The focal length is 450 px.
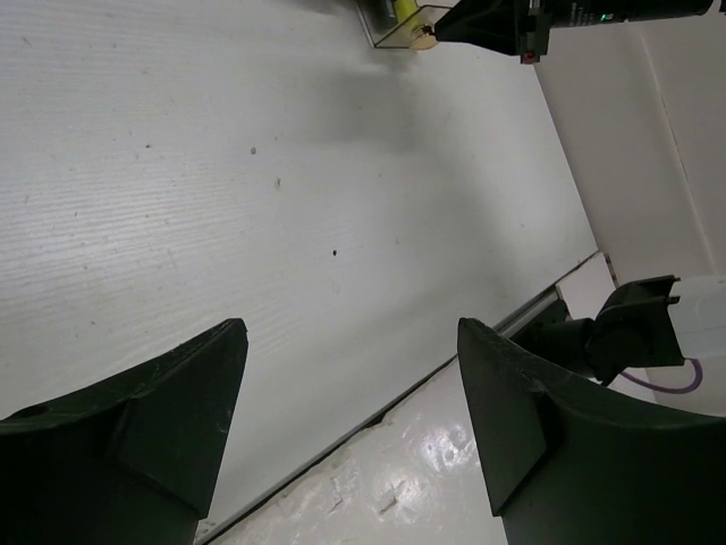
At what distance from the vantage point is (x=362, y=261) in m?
0.356

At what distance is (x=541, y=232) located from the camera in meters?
0.585

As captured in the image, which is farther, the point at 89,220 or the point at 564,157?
the point at 564,157

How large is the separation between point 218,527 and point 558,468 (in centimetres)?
23.1

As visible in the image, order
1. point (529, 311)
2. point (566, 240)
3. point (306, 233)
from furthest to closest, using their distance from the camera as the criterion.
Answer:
point (566, 240)
point (529, 311)
point (306, 233)

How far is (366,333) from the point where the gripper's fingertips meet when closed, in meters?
0.195

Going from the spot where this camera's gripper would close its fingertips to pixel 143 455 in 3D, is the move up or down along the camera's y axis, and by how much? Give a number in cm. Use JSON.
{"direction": "down", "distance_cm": 1.7}

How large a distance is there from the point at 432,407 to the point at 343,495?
110mm

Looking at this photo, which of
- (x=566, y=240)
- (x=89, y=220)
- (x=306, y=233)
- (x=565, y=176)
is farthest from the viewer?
(x=565, y=176)

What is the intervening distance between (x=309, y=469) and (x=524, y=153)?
49.9 cm

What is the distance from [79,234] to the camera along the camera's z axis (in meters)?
0.226

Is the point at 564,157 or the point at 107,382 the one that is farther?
the point at 564,157

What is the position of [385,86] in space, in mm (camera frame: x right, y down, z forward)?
(18, -185, 427)

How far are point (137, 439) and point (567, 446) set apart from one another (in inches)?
2.93

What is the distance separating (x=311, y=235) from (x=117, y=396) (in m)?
0.250

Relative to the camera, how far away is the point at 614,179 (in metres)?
0.678

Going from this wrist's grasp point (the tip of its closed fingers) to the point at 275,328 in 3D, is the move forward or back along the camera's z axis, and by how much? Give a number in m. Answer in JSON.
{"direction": "forward", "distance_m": 0.141}

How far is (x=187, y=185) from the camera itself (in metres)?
0.271

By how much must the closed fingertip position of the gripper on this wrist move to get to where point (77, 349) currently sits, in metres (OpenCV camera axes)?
(-0.135, 0.018, 0.065)

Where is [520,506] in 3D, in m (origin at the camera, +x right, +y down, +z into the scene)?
(0.031, 0.046, 0.089)

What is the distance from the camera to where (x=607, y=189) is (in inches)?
27.04

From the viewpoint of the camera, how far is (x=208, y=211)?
27.7 centimetres

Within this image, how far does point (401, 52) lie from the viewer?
1.465 ft

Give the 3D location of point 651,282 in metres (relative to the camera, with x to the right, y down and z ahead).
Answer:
(0.274, 0.003, 0.422)

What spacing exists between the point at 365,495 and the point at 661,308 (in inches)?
11.41

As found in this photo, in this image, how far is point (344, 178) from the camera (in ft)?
1.189

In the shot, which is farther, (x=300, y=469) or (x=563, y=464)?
(x=300, y=469)
